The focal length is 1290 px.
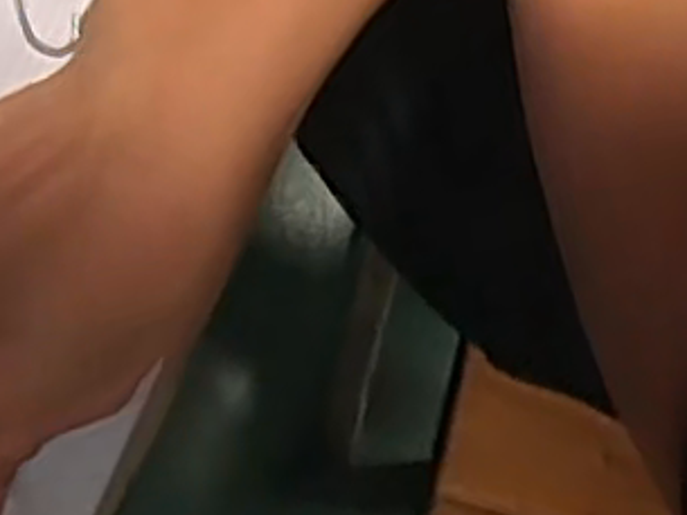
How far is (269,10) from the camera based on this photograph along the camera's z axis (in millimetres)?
237

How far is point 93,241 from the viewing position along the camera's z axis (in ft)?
0.81

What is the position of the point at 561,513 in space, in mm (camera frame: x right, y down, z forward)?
(77, 92, 498)

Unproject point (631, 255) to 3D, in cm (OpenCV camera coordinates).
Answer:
(5.5, -0.1, 26.5)

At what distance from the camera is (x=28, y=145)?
25.3cm

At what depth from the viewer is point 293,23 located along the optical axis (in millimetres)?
238

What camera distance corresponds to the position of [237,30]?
9.35 inches

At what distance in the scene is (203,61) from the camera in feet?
0.79

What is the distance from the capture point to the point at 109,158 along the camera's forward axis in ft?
0.81

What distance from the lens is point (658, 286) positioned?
0.26 meters

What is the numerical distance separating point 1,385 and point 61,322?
0.02 metres

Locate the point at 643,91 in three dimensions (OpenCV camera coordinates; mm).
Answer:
(61, -35, 276)

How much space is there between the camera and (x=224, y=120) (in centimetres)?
24.3

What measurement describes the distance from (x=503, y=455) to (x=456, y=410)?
2.3 centimetres
